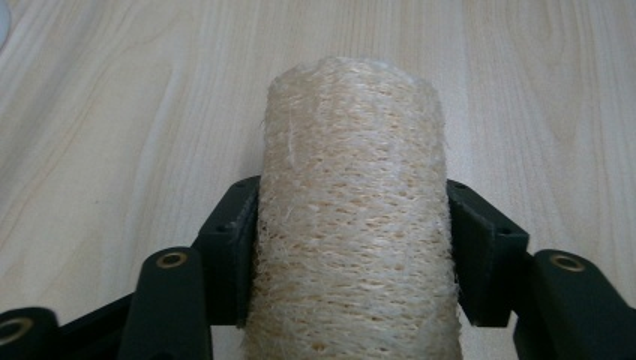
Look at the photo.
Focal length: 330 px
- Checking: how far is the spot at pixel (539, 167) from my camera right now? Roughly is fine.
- 0.12 m
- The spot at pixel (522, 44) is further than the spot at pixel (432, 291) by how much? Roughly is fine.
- 0.08 m
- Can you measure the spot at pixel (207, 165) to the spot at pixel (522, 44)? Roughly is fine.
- 0.14 m
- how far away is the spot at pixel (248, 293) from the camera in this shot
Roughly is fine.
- 0.07 m
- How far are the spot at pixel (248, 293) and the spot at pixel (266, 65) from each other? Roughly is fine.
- 0.10 m
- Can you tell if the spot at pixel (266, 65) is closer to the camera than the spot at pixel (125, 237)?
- no
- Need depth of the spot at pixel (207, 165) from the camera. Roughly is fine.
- 0.12 m
